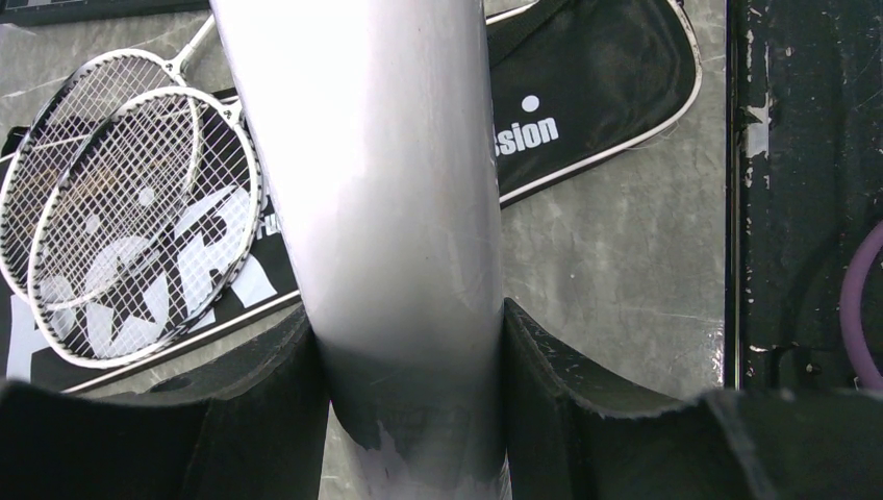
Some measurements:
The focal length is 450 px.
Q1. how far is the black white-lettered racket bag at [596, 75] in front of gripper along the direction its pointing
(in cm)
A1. 16.9 centimetres

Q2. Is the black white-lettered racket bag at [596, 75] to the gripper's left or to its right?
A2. Right

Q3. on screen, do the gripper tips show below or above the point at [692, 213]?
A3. Below

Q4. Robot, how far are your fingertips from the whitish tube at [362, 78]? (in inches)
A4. 3.3 inches

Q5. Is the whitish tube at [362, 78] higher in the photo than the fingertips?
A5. Yes

